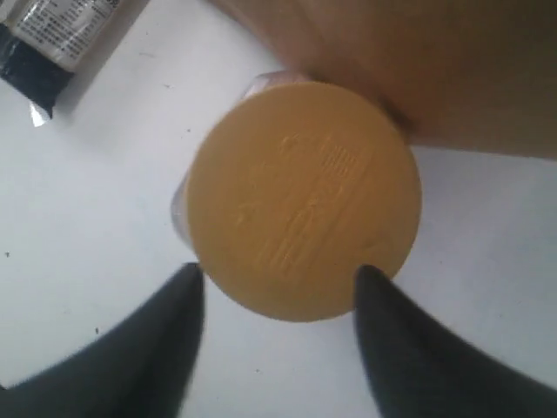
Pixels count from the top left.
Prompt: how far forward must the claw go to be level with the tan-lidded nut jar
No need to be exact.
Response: approximately 39 mm

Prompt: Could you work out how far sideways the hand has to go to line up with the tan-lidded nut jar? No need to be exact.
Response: 11 mm right

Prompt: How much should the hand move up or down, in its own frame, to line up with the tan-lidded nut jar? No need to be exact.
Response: 18 mm up

